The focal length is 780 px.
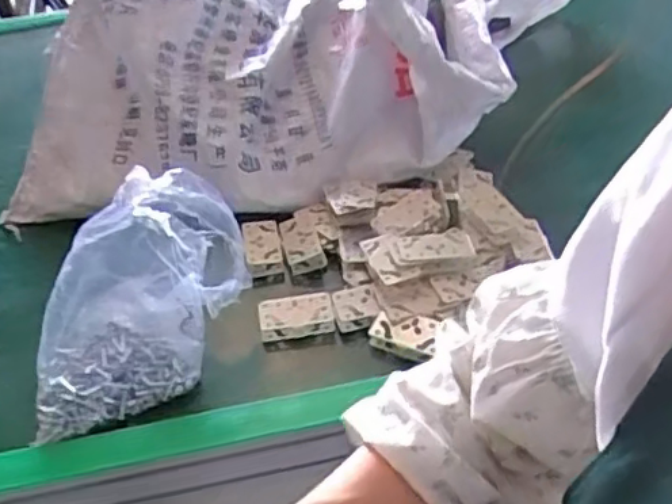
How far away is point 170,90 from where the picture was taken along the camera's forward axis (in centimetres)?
98.4

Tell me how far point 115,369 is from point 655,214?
62.8 centimetres

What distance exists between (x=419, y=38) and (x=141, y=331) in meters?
0.475

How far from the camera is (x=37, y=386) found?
30.23 inches

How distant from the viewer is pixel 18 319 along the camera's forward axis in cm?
85.7

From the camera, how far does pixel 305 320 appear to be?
0.825 meters

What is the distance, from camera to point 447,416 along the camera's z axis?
16.12 inches

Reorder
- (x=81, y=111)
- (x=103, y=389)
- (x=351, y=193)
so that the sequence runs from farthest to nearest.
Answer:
(x=81, y=111), (x=351, y=193), (x=103, y=389)

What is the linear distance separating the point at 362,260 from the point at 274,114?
0.873ft

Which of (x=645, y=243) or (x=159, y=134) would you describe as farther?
(x=159, y=134)

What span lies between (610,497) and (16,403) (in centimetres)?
65.0

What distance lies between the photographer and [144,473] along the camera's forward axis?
0.727 metres

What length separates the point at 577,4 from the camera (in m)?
1.330

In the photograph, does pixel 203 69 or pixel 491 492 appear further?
pixel 203 69

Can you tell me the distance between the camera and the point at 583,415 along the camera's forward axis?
1.218 ft

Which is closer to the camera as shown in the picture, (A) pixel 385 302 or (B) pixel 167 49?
(A) pixel 385 302

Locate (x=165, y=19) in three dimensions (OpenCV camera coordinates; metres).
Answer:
(-0.223, -0.305, 1.018)

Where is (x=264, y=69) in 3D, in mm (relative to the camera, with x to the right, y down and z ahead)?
(-94, -241, 1031)

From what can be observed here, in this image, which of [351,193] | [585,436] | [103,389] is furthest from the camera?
[351,193]

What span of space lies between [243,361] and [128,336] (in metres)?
0.121

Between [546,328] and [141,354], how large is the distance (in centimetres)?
49.7

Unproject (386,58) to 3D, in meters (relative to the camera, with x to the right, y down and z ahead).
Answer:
(0.067, -0.255, 1.033)

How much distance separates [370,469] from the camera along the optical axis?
0.389 m
